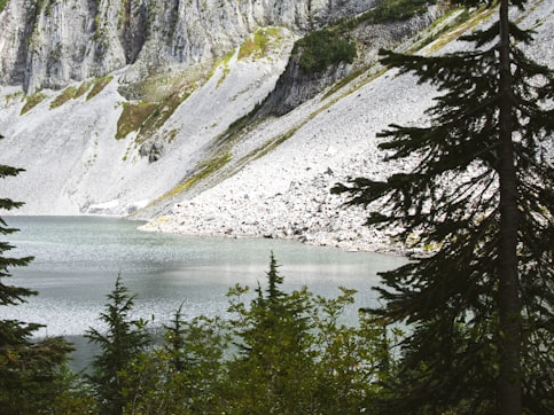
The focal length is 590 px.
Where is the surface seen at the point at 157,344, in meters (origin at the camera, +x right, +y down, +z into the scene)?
(-4.90, 5.49, 23.86)

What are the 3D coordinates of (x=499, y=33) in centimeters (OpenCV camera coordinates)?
(303, -244, 851)

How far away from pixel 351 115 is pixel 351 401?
67.4 metres

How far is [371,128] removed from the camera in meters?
67.6

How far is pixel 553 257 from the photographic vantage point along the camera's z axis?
833 cm

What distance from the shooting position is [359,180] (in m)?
8.25

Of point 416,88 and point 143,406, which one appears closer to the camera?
point 143,406

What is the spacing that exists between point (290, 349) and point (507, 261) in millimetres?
3371

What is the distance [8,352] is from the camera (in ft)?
40.9

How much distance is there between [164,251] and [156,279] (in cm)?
1339

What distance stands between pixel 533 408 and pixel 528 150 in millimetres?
3365

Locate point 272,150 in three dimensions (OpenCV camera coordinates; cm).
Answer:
(-90, -784, 8020)

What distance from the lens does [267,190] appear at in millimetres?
66247

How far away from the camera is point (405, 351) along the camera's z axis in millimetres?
11090

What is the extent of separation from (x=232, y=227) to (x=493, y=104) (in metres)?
55.5

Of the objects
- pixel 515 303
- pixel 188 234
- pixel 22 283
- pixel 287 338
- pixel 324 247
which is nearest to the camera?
pixel 515 303

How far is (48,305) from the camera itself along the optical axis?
30.4 m

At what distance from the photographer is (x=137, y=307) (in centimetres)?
2904

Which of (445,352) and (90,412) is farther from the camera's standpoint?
(90,412)

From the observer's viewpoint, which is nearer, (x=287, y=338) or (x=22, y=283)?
(x=287, y=338)

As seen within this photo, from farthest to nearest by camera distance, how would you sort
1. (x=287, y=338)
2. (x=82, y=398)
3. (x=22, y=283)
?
1. (x=22, y=283)
2. (x=82, y=398)
3. (x=287, y=338)

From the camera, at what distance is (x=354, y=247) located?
5028 cm

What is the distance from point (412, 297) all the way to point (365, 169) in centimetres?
5163
